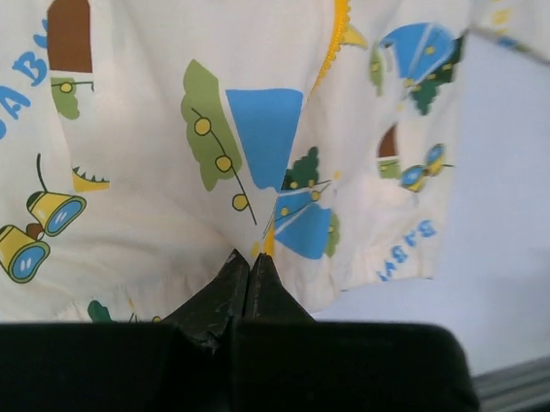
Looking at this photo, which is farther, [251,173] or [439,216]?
[439,216]

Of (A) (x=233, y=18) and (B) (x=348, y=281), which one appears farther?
(B) (x=348, y=281)

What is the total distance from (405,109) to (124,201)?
19.9 cm

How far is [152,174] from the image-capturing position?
17.9cm

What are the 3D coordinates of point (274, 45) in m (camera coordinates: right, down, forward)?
(0.000, -0.068, 0.162)

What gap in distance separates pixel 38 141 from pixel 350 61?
163 mm

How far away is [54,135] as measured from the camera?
17.3 centimetres

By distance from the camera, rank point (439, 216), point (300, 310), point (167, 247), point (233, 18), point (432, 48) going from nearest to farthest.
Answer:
1. point (300, 310)
2. point (233, 18)
3. point (167, 247)
4. point (432, 48)
5. point (439, 216)

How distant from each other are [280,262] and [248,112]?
10.7cm

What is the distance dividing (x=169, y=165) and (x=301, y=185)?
81 millimetres

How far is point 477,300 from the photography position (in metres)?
0.352

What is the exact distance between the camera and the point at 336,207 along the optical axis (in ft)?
0.770

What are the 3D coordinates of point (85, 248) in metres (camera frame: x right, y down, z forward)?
(-0.093, 0.021, 0.185)

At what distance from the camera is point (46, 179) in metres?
0.174

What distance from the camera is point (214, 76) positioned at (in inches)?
6.08

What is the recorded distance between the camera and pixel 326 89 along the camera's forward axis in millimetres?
211

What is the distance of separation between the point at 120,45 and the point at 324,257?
0.158m

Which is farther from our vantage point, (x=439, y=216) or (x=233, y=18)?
(x=439, y=216)

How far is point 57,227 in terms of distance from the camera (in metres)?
0.179

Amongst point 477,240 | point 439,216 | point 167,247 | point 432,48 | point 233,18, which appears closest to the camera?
point 233,18

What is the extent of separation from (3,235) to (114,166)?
0.060 m

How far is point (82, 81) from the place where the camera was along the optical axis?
169mm

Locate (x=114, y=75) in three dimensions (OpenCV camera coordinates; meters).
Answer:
(-0.071, -0.058, 0.168)
